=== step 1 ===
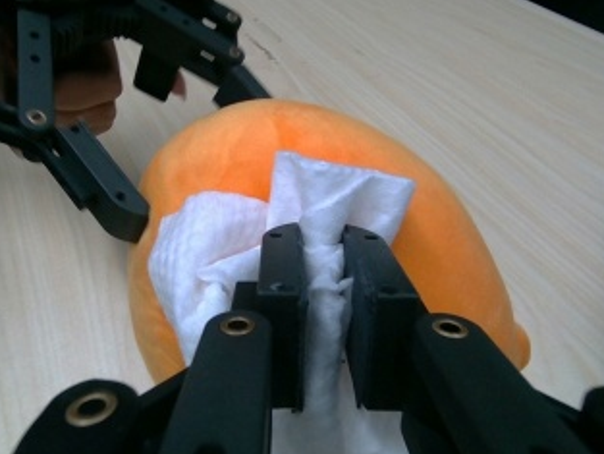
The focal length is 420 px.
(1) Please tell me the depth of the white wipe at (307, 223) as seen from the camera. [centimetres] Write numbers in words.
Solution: Eleven centimetres
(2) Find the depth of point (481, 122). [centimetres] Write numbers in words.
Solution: Thirty-four centimetres
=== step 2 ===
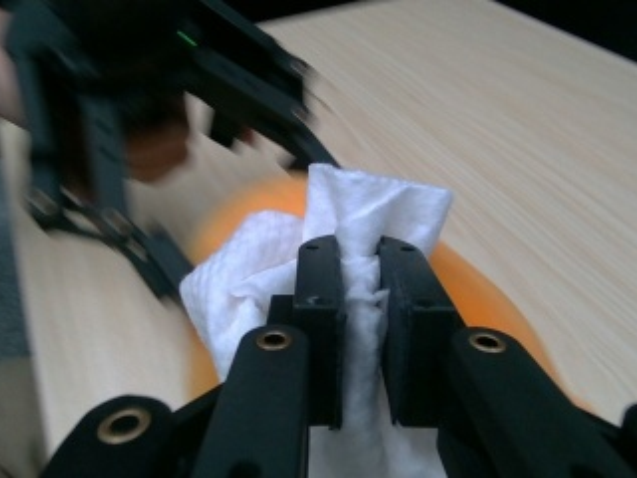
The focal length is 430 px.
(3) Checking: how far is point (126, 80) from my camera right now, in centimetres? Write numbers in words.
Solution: Fifteen centimetres
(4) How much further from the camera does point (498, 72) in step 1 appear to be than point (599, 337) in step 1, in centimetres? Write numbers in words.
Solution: Seventeen centimetres
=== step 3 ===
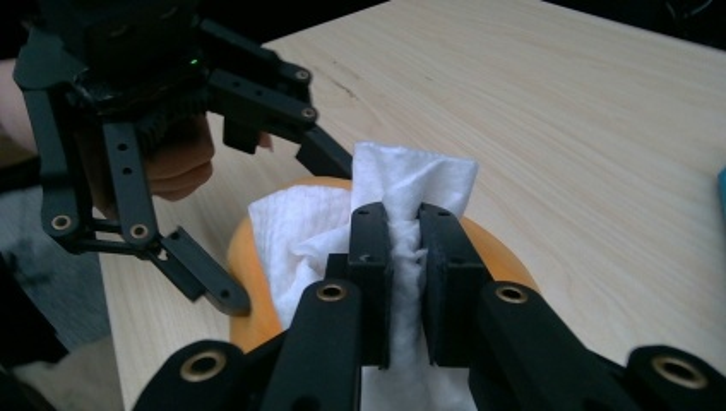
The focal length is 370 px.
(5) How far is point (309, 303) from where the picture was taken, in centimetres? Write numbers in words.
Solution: Six centimetres
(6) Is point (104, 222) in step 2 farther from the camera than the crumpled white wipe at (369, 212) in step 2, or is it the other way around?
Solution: Point (104, 222) in step 2
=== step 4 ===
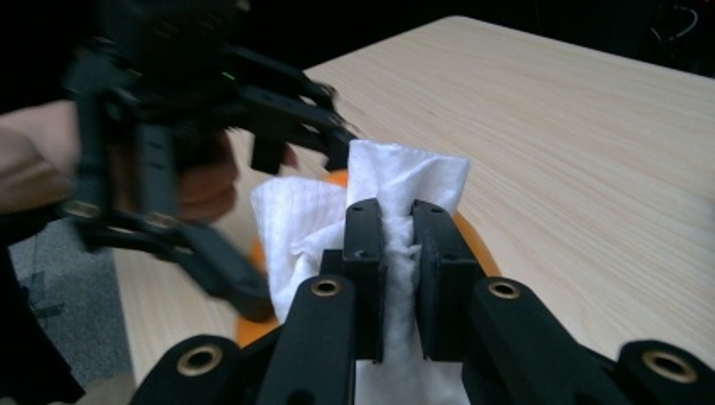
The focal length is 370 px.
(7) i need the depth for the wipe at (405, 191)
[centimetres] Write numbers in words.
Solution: Ten centimetres
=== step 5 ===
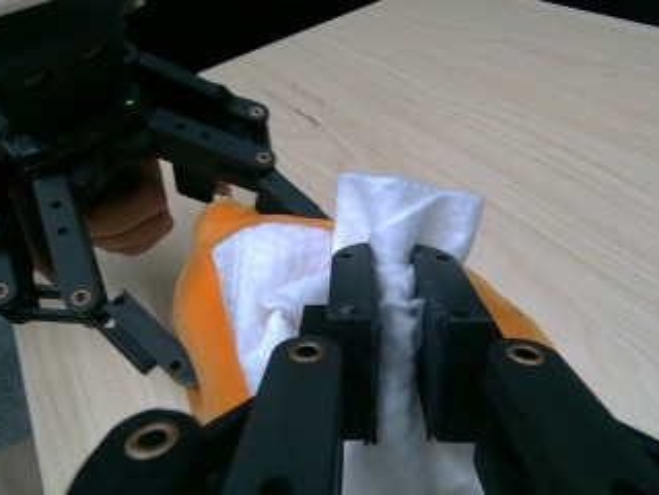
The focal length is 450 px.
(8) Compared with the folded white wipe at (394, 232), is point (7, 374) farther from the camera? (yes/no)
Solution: Yes
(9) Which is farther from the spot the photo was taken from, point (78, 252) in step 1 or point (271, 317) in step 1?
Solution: Point (78, 252) in step 1
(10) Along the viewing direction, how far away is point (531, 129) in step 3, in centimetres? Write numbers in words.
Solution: Thirty-three centimetres
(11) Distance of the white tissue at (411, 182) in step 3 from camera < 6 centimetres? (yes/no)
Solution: No
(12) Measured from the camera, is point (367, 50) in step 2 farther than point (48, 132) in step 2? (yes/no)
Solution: Yes
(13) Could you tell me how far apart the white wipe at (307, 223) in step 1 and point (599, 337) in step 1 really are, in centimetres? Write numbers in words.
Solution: Twenty centimetres
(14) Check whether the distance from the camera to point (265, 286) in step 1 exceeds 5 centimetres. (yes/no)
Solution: Yes
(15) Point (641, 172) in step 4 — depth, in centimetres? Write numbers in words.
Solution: Thirty centimetres
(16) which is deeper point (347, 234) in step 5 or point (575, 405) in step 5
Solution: Point (347, 234) in step 5
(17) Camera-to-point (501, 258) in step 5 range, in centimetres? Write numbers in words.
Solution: Twenty-six centimetres
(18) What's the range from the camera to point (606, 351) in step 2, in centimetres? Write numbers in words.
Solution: Twenty-three centimetres
